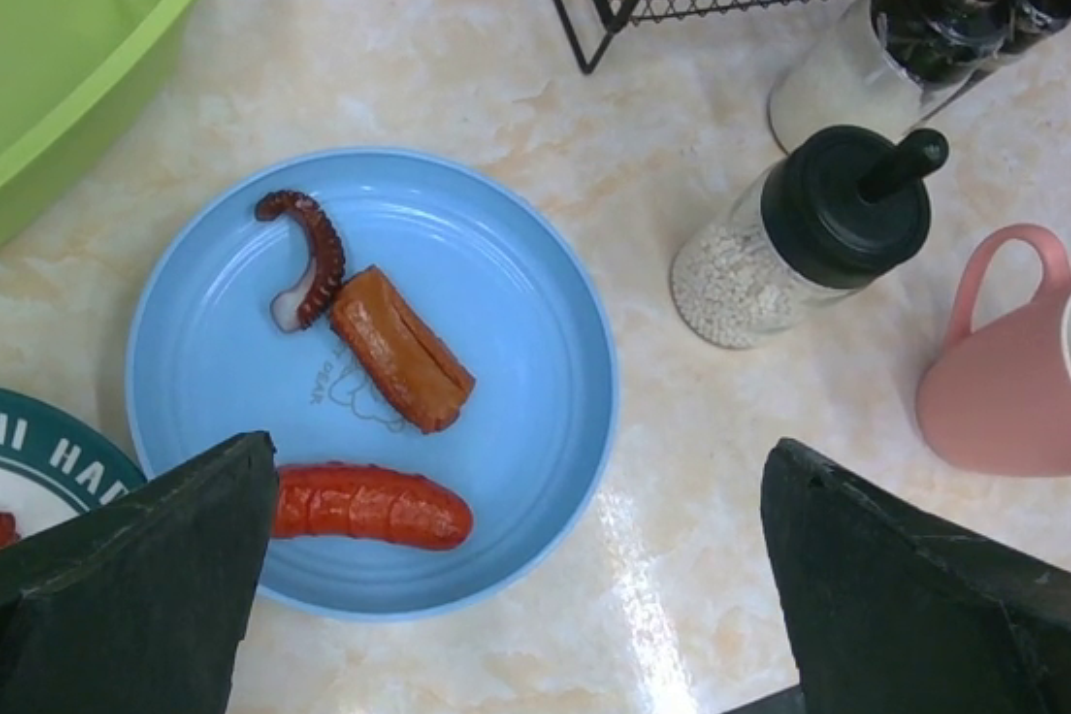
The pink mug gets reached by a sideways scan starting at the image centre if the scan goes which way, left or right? Right.
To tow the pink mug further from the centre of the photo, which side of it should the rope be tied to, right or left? Right.
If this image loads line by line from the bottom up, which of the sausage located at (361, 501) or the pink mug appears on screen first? The sausage.
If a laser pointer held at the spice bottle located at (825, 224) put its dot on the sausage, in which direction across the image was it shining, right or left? Left.
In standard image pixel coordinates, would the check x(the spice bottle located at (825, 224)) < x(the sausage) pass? No.
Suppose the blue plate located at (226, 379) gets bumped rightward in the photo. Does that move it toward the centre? Yes.
